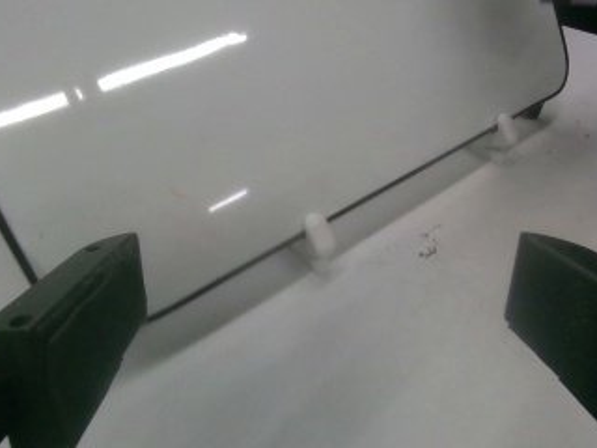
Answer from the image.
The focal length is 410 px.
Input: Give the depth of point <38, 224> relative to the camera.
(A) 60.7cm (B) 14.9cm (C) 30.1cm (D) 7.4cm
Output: B
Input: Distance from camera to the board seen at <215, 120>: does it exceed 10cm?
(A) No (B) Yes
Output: B
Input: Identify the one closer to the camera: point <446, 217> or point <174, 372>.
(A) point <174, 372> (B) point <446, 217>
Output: A
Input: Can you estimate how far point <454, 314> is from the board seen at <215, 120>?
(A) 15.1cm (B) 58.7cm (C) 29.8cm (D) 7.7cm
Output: A
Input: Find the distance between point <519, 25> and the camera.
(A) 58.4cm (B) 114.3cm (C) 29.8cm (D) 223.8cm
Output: C
